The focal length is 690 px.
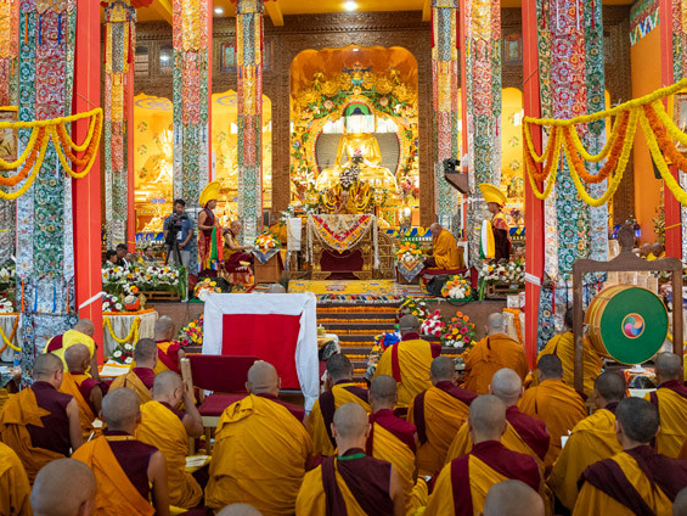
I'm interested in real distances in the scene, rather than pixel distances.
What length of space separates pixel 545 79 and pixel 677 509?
19.2 ft

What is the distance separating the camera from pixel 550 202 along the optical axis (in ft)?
24.3

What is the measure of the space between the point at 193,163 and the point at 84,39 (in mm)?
6647

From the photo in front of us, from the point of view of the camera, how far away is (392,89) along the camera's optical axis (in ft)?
77.5

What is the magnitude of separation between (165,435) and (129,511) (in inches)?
28.7

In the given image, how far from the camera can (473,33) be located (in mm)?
13639

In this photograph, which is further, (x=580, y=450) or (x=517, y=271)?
(x=517, y=271)

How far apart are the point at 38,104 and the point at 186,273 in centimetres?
432

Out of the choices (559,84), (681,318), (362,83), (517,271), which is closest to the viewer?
(681,318)

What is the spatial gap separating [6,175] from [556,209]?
7285 millimetres

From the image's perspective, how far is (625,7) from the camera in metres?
21.9

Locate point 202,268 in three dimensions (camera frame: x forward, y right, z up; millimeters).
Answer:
(12544, -2575, -189)

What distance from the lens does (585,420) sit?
3786 mm

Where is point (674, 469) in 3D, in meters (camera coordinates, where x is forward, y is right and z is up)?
(3.03, 1.44, -0.92)

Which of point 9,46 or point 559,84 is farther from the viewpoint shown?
point 9,46

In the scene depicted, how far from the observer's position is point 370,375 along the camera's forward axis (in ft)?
23.4

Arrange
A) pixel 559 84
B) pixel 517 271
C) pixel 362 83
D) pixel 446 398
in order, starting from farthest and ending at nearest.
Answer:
pixel 362 83, pixel 517 271, pixel 559 84, pixel 446 398

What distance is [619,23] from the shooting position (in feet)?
72.1

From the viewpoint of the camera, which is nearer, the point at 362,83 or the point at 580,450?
the point at 580,450

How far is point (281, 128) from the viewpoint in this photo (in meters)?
22.3

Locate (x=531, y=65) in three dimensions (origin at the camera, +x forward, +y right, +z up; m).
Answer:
(7.61, 2.07, 2.12)

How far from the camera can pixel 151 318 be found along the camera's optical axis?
1003 centimetres

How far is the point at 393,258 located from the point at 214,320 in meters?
9.37
